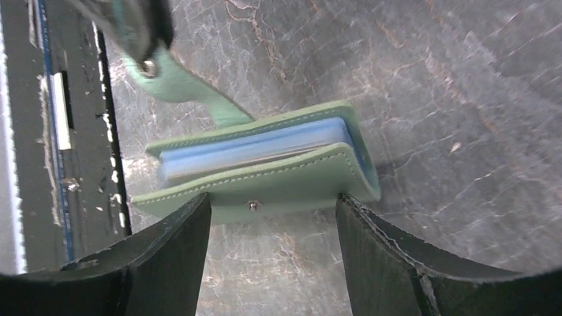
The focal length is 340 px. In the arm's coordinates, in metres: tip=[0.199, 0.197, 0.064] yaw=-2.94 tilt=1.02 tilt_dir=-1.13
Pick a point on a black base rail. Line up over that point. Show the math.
Black base rail: pixel (54, 129)
Spot straight below the gripper: (273, 200)
Gap right in the image ≈ -0.228 m
Gap up in the image ≈ 0.058 m
Image right, in the arm's axes = (cos(yaw), sin(yaw)) = (cos(-2.94), sin(-2.94)) = (-0.980, -0.200)
Image up, in the arm's axes = (-sin(yaw), cos(yaw)) = (0.200, -0.980)
Move = gap right · image right + gap up · image up = -0.228 · (-0.980, -0.200) + 0.058 · (0.200, -0.980) = (0.235, -0.011) m
New position = tip + move = (0.199, 0.197) + (0.235, -0.011) = (0.434, 0.186) m
Distance to move = √(0.235² + (-0.011)²) = 0.235 m
Lined up to begin with (within 0.02 m)? 0.235 ≥ 0.02, so no
